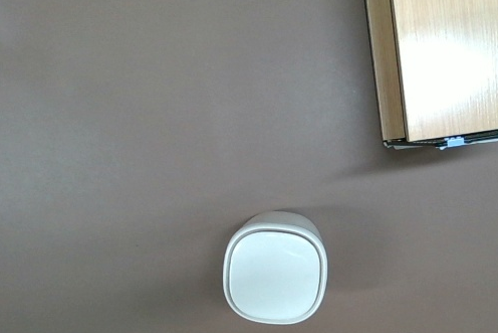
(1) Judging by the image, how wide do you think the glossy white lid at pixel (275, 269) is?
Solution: The glossy white lid at pixel (275, 269): about 13.4 centimeters.
